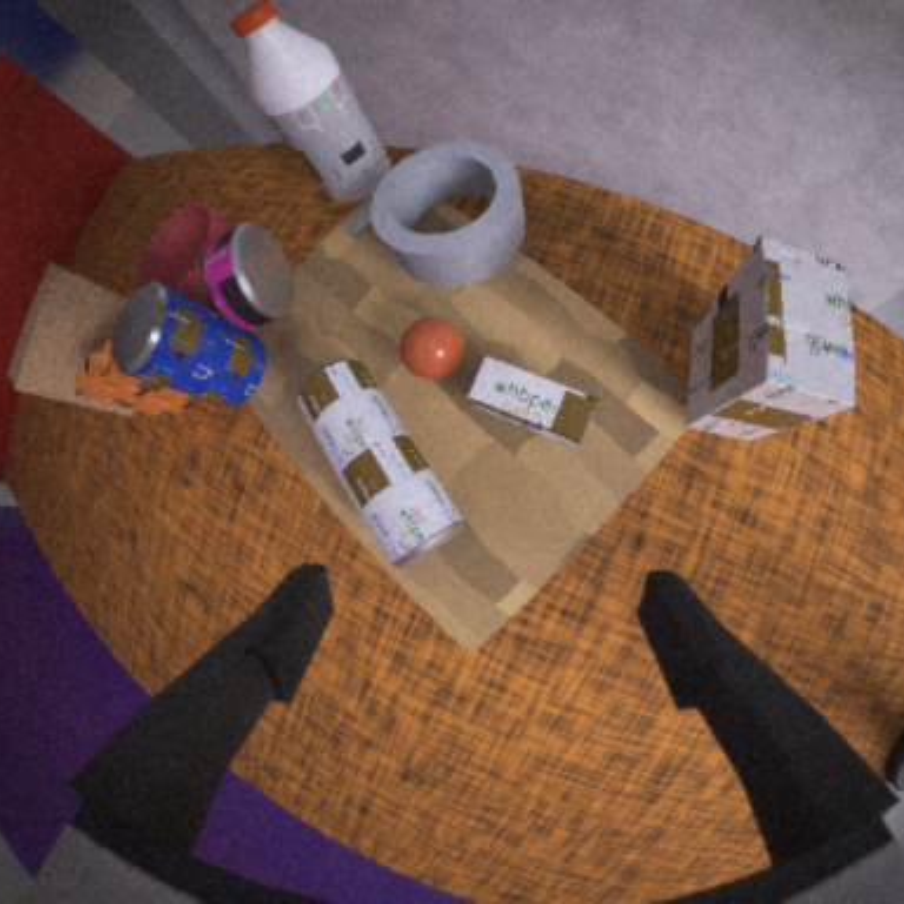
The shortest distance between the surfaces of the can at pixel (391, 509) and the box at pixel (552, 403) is 0.045 meters.
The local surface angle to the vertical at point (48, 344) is 0 degrees.
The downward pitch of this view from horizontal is 75 degrees.
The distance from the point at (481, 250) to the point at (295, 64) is 0.191 meters.
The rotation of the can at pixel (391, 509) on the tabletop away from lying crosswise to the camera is 56 degrees.
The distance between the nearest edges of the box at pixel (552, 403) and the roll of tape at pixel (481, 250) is 0.073 meters.
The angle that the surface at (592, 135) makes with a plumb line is 0 degrees.
